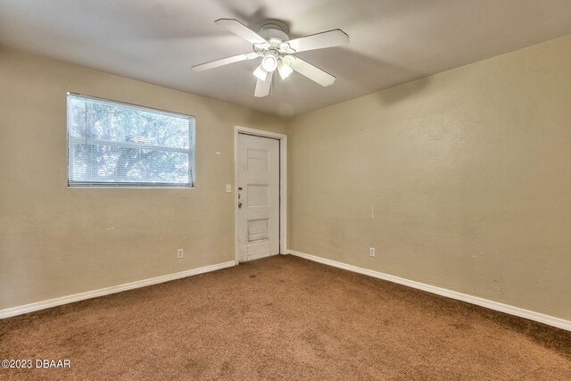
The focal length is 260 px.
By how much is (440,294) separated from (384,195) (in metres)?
1.22

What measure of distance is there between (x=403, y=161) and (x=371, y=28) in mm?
1586

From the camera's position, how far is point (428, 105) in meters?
2.83

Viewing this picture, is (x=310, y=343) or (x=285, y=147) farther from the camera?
(x=285, y=147)

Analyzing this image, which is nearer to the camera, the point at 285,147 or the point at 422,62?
the point at 422,62

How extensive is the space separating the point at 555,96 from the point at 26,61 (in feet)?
15.1

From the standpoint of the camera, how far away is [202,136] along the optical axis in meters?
3.43

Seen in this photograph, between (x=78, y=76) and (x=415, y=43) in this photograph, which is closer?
(x=415, y=43)

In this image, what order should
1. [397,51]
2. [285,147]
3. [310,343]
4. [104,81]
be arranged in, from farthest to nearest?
[285,147] → [104,81] → [397,51] → [310,343]

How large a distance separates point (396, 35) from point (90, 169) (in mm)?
3159

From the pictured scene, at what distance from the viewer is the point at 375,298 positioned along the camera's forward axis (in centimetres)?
266

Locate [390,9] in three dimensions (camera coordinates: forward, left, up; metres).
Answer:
(1.76, -0.72, 1.24)

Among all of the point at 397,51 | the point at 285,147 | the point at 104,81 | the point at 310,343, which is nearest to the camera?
the point at 310,343

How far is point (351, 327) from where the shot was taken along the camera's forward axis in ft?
6.87

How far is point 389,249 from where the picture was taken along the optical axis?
318 cm

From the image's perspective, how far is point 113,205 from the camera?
2785 mm

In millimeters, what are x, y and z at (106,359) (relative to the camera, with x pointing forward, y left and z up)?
(1704, 1189, -1121)

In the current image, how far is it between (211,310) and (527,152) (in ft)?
10.4

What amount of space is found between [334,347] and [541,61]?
2895 mm

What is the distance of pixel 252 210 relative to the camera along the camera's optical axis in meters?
4.05

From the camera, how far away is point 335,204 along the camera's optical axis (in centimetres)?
377

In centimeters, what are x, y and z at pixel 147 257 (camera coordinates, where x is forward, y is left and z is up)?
(301, 162, -79)

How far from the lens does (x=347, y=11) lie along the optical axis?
1781mm
